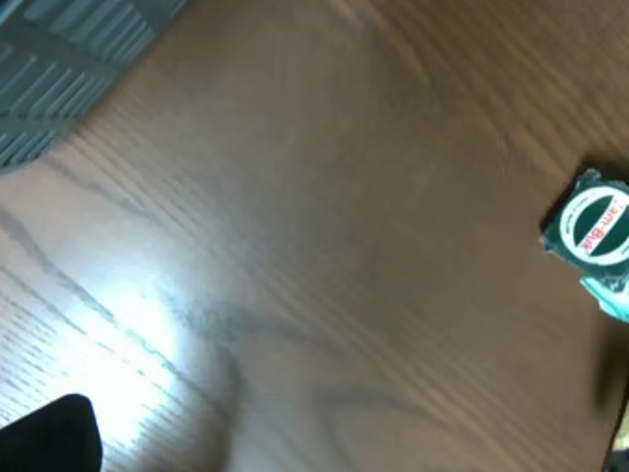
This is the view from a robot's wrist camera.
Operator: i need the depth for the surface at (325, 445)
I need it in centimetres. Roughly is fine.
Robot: 43 cm
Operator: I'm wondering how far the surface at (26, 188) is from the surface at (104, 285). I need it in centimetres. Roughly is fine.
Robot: 8 cm
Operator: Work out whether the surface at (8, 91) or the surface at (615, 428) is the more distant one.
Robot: the surface at (615, 428)
